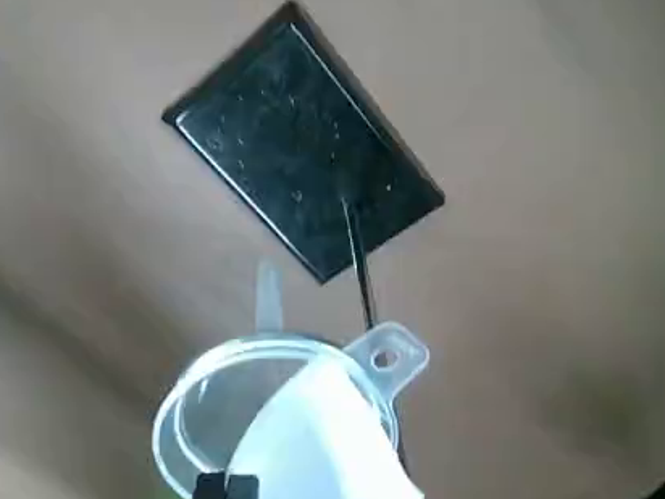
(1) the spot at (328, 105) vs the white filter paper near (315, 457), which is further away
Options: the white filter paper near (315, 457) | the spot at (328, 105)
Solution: the spot at (328, 105)
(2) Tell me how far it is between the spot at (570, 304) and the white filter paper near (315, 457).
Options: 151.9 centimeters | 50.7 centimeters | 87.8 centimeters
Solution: 50.7 centimeters
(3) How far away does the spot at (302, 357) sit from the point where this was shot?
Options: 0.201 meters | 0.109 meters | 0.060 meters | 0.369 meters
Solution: 0.201 meters
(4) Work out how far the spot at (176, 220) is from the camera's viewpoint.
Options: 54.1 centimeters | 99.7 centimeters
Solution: 54.1 centimeters
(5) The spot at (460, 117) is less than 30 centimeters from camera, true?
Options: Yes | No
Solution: No
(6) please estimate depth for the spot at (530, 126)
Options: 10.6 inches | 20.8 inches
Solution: 20.8 inches
